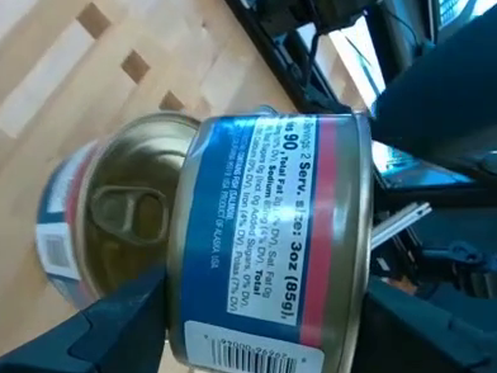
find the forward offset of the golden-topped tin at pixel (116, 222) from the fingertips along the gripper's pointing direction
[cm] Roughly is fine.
I'd say 3 cm.
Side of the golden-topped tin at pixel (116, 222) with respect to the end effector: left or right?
Left, no doubt.
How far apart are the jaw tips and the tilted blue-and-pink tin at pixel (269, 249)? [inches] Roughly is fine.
I estimate 1 in.
